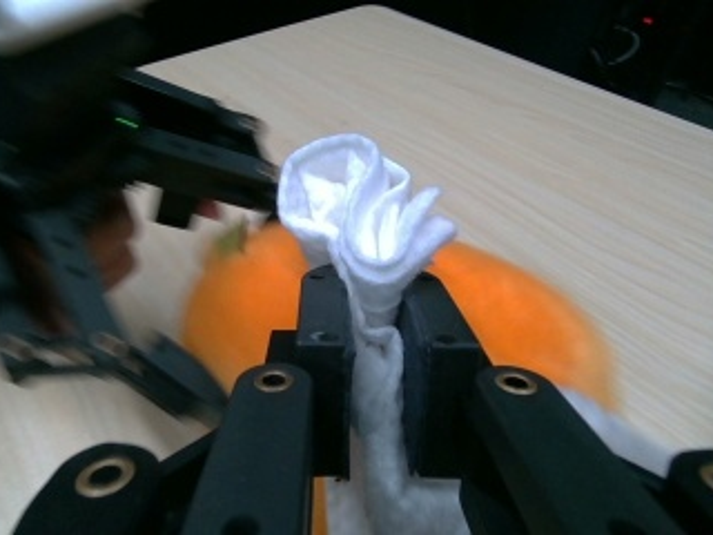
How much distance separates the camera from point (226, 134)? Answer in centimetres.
Approximately 18.4 centimetres.
